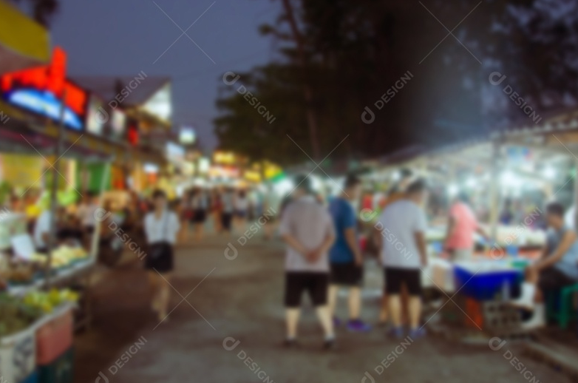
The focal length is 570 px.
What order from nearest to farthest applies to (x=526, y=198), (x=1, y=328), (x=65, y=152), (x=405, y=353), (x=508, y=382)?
(x=1, y=328), (x=508, y=382), (x=405, y=353), (x=65, y=152), (x=526, y=198)

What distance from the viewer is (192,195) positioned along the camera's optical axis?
22.4m

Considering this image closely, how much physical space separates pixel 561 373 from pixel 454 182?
751 cm

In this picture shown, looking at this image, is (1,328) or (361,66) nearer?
(1,328)

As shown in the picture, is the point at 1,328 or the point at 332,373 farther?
the point at 332,373

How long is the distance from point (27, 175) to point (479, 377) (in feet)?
37.3

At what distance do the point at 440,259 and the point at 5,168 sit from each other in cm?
962

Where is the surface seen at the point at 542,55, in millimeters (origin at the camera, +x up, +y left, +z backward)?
(4874, -9088, -19618)

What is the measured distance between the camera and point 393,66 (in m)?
20.7

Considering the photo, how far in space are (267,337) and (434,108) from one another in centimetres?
1574

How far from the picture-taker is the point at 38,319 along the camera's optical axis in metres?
4.89

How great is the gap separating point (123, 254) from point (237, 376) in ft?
38.0

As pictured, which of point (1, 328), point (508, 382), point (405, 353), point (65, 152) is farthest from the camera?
point (65, 152)

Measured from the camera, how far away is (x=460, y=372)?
577 centimetres

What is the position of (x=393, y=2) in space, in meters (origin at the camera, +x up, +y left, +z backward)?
(6.25, -3.47, -18.32)

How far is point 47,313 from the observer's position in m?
5.11

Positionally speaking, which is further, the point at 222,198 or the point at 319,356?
the point at 222,198

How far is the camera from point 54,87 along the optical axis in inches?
546

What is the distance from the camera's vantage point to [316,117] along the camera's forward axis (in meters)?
24.4

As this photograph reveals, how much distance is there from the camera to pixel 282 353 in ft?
21.0

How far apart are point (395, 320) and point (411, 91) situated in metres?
15.1

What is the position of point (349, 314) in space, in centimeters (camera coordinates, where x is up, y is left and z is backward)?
(-173, -86, -801)

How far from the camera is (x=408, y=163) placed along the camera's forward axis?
1360cm
